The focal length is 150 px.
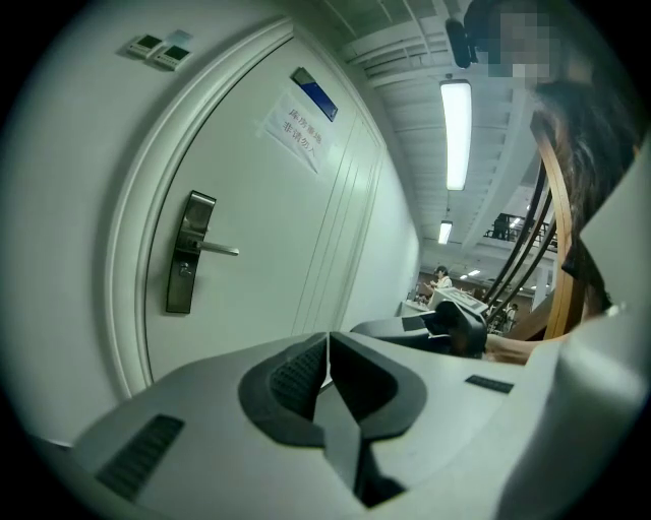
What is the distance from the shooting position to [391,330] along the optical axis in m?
0.13

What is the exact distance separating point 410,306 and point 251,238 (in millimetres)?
2964

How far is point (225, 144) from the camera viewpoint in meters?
0.31

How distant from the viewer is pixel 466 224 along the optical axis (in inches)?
90.40

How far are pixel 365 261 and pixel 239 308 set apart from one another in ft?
3.01

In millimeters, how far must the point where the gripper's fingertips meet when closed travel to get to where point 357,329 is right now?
46

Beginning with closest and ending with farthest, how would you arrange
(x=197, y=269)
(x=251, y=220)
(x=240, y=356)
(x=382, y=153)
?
(x=240, y=356) < (x=197, y=269) < (x=251, y=220) < (x=382, y=153)

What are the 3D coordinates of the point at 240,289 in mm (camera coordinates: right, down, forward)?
(-271, 96, 443)

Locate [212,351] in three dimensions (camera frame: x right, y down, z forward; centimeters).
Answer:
(-37.1, 30.0, 38.5)

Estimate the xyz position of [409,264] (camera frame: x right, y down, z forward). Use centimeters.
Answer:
(155.0, 9.2, 266.7)

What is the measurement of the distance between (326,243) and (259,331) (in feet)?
1.55

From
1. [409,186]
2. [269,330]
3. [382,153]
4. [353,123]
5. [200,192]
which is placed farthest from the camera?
[409,186]

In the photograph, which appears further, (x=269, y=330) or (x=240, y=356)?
(x=269, y=330)

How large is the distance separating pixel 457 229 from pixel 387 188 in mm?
2603

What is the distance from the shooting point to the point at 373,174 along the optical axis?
944mm

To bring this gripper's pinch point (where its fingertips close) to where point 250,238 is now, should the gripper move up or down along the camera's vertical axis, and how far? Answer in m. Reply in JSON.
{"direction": "up", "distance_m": 0.120}

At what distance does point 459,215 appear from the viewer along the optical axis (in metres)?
2.15

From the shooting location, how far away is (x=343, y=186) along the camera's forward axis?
732mm

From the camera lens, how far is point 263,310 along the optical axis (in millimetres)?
524

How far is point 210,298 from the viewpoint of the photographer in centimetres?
37.1

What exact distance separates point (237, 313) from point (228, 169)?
17.16 inches

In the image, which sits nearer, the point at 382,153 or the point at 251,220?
the point at 251,220

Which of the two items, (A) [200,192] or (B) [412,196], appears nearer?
(A) [200,192]

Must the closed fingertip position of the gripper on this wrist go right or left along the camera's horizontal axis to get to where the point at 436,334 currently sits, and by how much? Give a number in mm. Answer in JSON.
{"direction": "right", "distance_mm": 109}

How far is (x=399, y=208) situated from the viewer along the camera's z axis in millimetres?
1580

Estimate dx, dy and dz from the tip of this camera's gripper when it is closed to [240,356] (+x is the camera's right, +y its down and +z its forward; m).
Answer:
(-0.054, -0.001, -0.042)

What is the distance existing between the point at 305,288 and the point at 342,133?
0.79m
